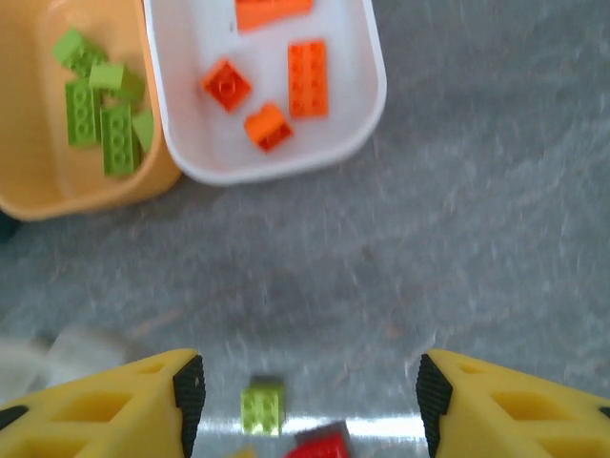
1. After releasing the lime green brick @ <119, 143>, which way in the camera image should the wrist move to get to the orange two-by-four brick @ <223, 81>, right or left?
right
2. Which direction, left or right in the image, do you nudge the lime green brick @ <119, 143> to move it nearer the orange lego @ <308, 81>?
right
